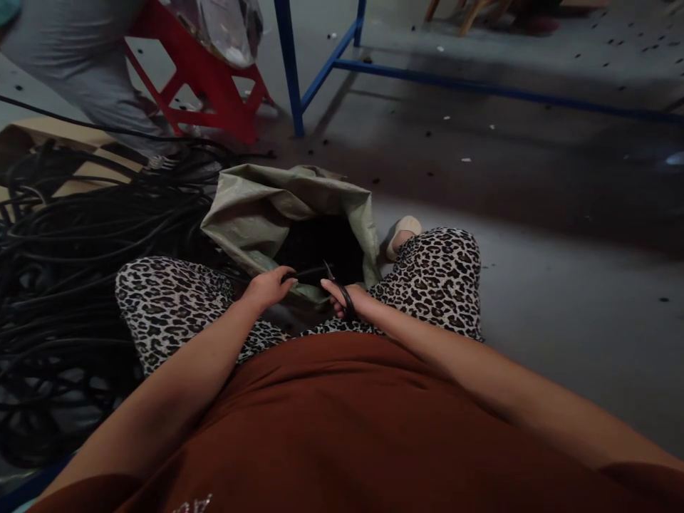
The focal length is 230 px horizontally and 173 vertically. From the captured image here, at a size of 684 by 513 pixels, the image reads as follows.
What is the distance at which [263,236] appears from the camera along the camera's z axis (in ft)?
1.883

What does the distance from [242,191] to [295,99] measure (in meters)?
0.710

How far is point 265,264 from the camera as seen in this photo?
620 mm

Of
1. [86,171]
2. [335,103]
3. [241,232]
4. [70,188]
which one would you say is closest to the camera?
[241,232]

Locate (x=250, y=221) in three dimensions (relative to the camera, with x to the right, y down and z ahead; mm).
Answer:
(-232, -119, 547)

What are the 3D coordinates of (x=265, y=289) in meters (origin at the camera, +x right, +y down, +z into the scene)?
(-0.134, 0.077, 0.382)

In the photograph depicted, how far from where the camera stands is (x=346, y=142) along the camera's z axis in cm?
99.6

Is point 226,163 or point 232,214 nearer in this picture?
point 232,214

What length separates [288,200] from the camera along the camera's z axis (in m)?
0.514

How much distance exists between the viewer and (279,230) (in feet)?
2.026

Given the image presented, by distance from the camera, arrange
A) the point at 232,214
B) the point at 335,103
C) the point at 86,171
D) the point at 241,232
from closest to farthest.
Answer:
the point at 232,214
the point at 241,232
the point at 86,171
the point at 335,103

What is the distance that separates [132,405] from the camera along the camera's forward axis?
0.194 m

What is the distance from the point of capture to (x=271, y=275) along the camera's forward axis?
40.5 centimetres

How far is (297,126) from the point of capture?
919 millimetres

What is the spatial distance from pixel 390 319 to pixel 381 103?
1.314 meters

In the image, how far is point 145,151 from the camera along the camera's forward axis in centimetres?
75.5

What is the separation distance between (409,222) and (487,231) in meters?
0.333

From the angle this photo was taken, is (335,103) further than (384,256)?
Yes

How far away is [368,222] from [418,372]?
393 millimetres

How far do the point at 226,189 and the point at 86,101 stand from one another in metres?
0.604

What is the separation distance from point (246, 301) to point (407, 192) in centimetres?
83.5

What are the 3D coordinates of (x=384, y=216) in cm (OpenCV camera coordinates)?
(15.9, -20.7, 87.6)

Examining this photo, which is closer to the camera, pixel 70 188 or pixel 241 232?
pixel 241 232
